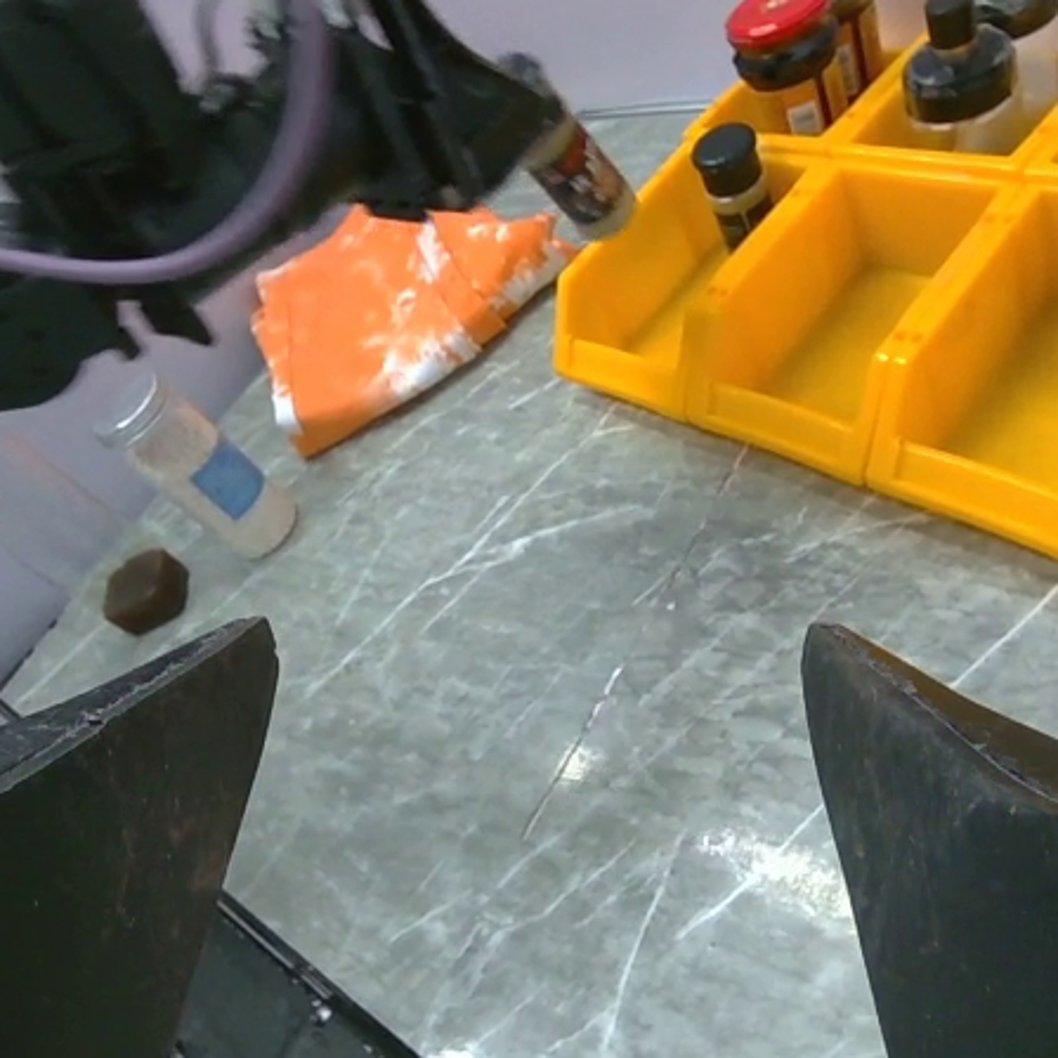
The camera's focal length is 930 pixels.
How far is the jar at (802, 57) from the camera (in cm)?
55.6
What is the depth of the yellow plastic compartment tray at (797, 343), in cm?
54.8
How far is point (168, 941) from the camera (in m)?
0.11
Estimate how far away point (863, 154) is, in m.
0.55
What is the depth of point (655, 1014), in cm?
39.7
